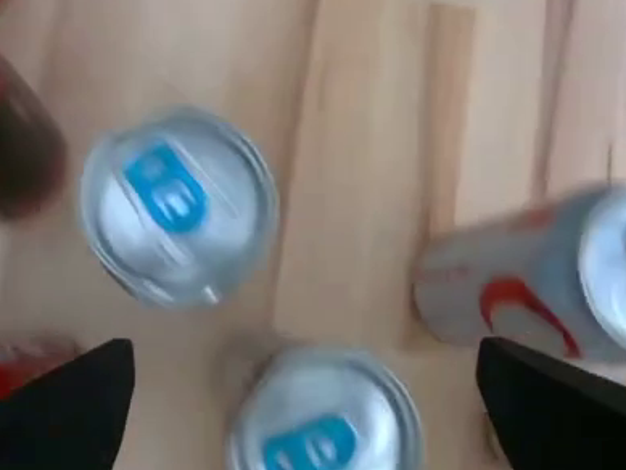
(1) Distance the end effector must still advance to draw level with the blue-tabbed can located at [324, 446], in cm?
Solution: 1.5
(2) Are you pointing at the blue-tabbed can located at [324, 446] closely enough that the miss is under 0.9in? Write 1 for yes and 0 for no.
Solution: 0
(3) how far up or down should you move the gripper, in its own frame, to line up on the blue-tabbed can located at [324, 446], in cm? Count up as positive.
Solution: -3.6
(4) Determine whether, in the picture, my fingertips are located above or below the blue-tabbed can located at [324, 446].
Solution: above
